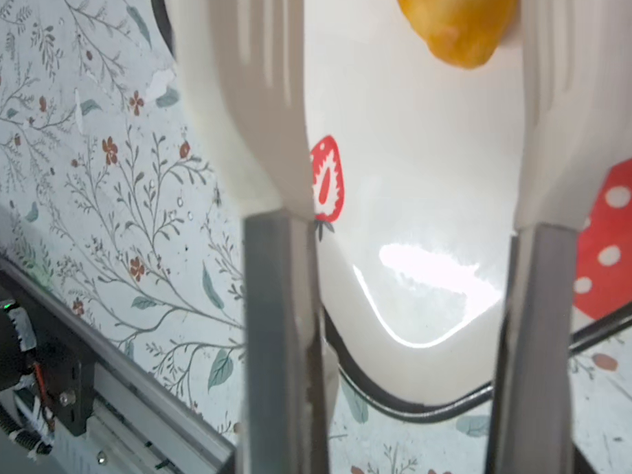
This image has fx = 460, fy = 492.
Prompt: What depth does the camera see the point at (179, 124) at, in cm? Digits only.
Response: 29

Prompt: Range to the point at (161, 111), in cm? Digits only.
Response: 30

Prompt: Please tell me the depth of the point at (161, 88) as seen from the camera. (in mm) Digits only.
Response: 296

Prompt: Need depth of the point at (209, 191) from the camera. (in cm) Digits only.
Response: 28

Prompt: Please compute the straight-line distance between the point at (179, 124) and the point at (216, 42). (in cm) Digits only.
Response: 24

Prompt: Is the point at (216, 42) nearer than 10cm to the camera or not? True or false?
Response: True.

